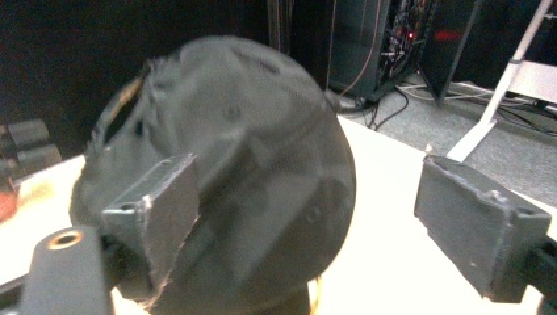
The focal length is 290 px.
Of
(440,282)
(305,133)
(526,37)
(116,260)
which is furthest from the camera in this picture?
(526,37)

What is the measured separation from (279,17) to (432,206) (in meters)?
1.511

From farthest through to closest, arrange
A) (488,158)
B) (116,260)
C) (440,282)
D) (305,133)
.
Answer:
(488,158) → (440,282) → (305,133) → (116,260)

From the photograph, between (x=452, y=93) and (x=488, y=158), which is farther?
(x=452, y=93)

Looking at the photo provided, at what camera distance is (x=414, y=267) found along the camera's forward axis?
330 mm

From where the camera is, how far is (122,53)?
3.539 feet

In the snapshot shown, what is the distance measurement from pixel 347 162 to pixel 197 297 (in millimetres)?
105

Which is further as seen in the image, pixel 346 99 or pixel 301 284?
pixel 346 99

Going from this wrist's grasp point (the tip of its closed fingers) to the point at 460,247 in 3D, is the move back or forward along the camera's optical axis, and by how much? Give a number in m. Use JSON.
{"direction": "back", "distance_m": 0.035}

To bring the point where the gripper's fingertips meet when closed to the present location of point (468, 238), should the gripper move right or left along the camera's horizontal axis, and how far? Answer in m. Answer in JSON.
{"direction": "right", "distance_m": 0.041}

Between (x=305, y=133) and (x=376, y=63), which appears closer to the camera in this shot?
(x=305, y=133)

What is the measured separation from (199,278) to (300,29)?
1631mm

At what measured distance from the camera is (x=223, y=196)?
14.0 centimetres

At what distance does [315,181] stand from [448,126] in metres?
1.785

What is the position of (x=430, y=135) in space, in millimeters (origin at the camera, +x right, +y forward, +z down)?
(847, 1582, -119)

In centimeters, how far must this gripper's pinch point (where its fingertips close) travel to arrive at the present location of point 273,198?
3.7

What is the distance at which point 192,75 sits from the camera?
15.9 cm

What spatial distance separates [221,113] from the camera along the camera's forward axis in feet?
0.484

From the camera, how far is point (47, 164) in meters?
0.369

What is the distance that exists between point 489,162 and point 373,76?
2.407 feet

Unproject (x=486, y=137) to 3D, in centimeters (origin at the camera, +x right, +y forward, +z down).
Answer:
(113.0, 153.4, -10.9)

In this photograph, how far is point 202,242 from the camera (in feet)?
0.455

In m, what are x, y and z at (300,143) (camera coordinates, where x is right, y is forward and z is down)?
(0.011, 0.148, -0.007)

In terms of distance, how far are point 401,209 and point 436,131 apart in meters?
1.430

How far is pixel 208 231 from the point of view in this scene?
0.457ft

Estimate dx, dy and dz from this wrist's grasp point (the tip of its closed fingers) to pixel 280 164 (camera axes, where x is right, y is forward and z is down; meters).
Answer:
(-0.008, 0.033, -0.003)

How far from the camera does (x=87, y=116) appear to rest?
1.075 m
